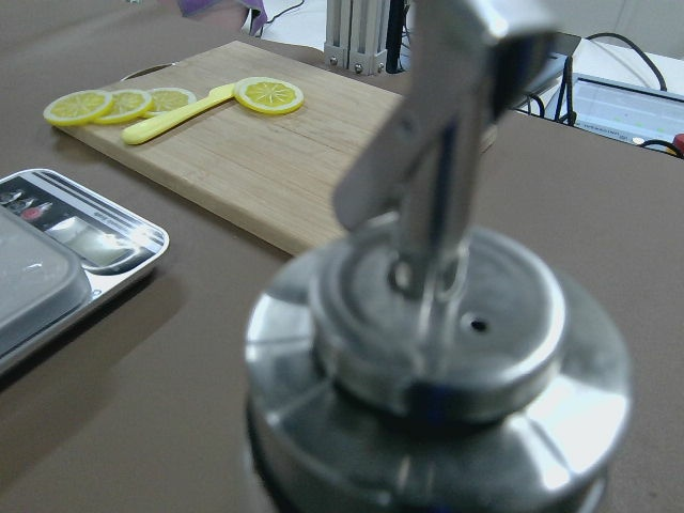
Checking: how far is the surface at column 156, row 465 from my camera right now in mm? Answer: about 217 mm
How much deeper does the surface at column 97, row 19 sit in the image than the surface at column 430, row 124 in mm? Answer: about 560 mm
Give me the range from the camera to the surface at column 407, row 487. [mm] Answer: about 100 mm
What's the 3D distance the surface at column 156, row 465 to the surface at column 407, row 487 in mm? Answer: about 158 mm
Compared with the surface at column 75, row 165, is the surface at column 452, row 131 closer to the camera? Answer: yes
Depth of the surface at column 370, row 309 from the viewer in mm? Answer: about 122 mm
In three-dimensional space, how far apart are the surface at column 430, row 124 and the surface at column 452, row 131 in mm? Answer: about 5 mm
